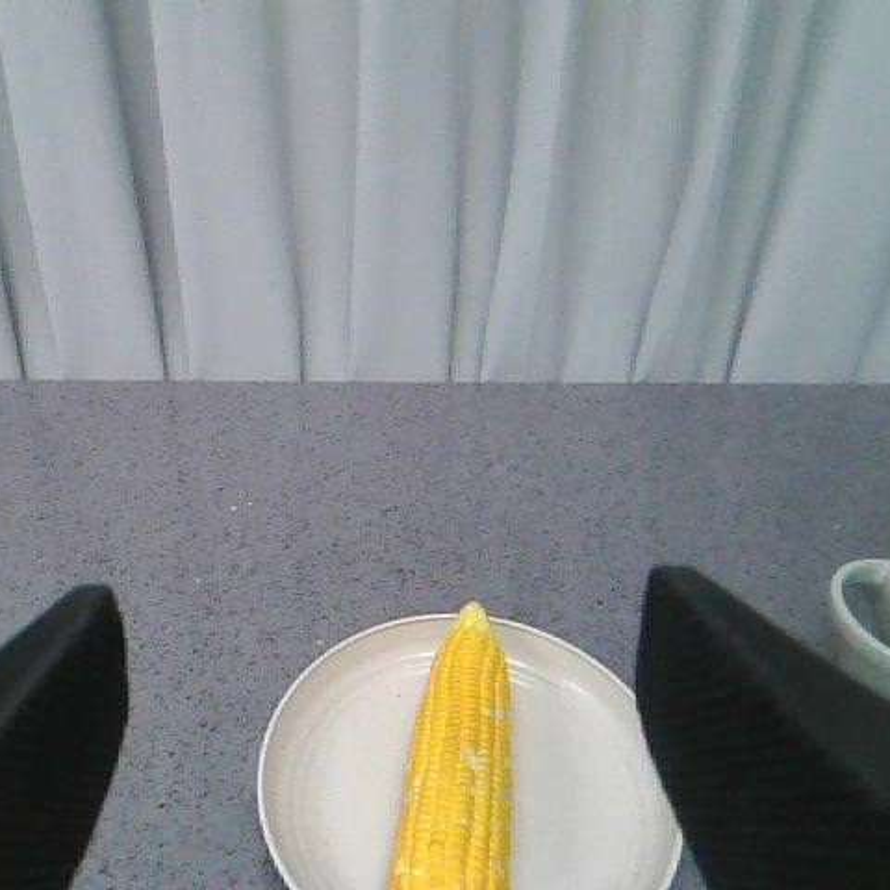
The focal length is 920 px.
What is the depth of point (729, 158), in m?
0.690
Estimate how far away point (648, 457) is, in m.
0.701
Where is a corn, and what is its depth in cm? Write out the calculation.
Position in the image: (457, 814)
Opposite edges: (412, 745), (508, 749)
Span in pixels = √((508 - 412)² + (749 - 745)²) = 96 px
Real span ≈ 4.3 cm
Distance from the camera = focal length · real span / span in pixels = 920 · 4.3 / 96 = 41.2 cm
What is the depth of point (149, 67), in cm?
67.5
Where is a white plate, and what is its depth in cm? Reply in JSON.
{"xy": [592, 814], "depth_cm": 43.2}
